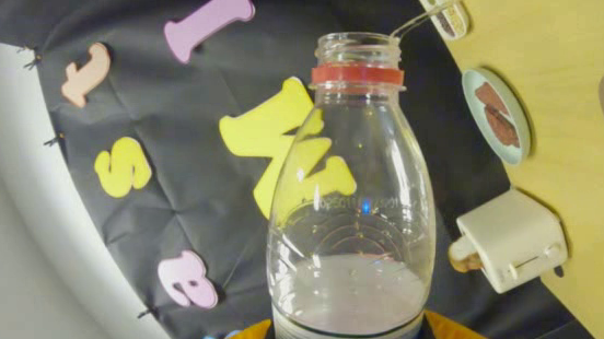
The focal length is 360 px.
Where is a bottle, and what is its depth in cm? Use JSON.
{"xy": [353, 198], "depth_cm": 9.7}
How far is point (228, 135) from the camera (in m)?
1.00
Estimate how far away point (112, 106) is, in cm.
108.2
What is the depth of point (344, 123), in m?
0.10
